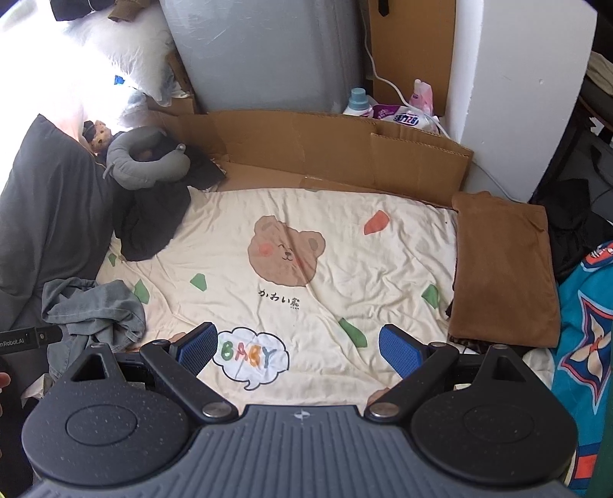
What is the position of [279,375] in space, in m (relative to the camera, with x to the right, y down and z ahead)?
(-0.049, 0.242, 0.533)

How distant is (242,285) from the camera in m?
0.658

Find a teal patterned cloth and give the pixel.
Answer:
(590,337)

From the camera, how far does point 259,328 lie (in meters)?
0.596

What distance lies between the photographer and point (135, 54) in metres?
0.536

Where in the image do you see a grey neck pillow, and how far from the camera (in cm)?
(146, 166), 71.9 cm

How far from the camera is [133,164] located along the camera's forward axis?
0.705 m

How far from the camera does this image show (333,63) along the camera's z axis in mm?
587

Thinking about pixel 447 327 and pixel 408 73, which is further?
pixel 408 73

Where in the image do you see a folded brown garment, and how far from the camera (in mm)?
(502,268), 452 mm

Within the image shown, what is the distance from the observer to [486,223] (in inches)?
19.47

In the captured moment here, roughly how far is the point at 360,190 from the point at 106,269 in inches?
32.62

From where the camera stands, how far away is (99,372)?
0.069m

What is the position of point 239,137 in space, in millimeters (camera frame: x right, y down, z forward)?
(-206, -375, 824)

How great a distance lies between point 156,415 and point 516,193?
0.788 meters

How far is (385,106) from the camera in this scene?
23.46 inches

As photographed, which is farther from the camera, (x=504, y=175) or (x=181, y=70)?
(x=181, y=70)

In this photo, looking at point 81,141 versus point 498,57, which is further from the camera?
point 81,141

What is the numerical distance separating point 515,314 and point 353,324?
0.345 meters

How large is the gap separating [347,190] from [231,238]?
1.133 feet
